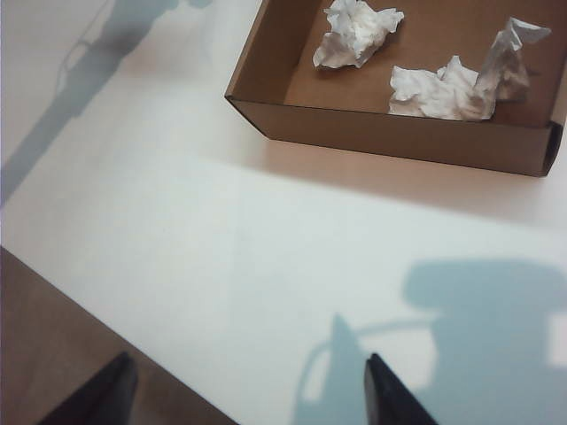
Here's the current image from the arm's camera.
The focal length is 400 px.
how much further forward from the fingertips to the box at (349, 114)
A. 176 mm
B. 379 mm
A.
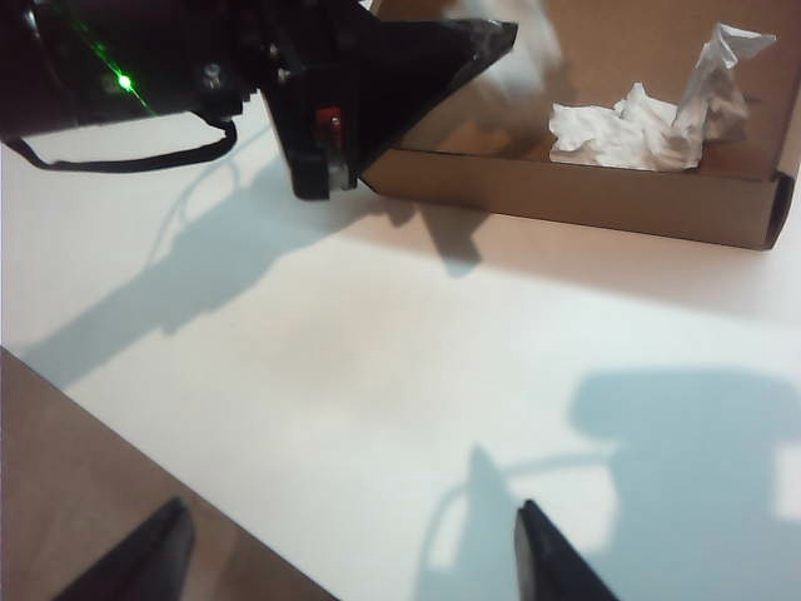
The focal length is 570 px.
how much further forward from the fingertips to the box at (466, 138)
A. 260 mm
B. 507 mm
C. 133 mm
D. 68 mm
A.
